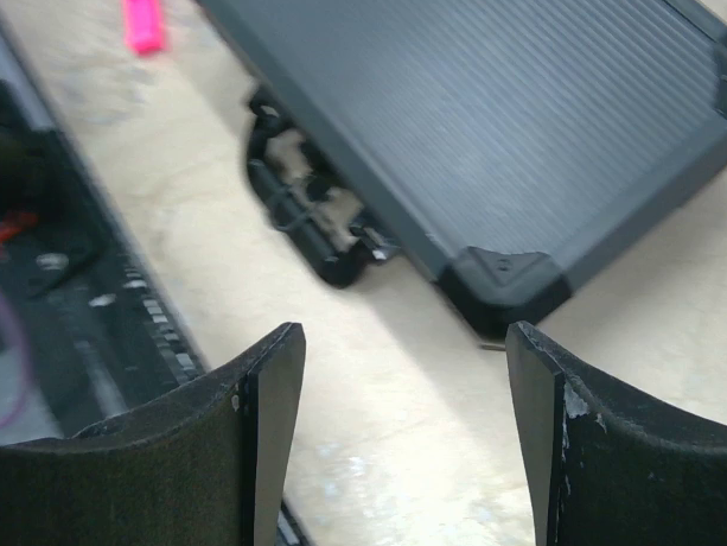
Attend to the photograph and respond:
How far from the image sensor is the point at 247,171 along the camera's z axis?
0.386 metres

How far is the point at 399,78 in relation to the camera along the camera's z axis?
0.938 feet

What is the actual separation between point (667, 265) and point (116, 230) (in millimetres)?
407

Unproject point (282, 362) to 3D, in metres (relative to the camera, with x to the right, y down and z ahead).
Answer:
(-0.019, 0.021, 0.124)

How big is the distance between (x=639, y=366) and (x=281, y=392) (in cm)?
27.5

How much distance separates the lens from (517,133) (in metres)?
0.264

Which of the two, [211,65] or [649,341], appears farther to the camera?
[211,65]

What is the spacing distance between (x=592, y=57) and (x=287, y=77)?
0.553 feet

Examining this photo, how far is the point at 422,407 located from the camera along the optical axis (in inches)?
13.51

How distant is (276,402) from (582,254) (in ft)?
0.597

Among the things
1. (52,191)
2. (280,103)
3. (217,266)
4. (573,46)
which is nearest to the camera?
(573,46)

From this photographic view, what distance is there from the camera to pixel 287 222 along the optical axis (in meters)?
0.371

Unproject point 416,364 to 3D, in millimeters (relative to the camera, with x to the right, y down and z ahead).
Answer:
(37, 63, 349)

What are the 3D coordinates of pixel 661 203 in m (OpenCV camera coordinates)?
(0.149, -0.035, 0.244)

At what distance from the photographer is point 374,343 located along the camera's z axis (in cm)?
35.9

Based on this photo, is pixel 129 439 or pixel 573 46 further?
pixel 573 46

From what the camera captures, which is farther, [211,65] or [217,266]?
[211,65]

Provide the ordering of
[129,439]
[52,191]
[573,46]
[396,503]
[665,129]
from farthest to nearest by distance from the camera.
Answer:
[52,191], [396,503], [573,46], [665,129], [129,439]

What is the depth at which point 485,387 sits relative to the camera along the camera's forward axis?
335 millimetres

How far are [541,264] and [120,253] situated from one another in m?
0.324

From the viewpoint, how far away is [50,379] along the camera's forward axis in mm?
407

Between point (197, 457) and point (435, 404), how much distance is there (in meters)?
0.281

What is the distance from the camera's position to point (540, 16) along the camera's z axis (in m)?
0.273
